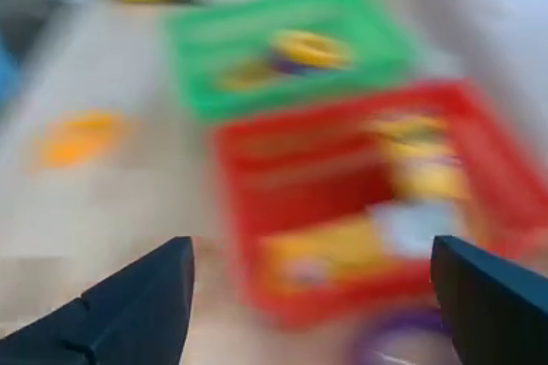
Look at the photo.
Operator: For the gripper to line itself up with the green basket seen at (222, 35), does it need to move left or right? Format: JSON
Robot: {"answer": "left"}
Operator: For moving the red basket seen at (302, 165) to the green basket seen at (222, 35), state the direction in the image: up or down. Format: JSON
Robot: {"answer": "up"}
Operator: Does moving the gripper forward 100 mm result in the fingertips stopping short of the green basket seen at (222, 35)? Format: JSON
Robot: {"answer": true}
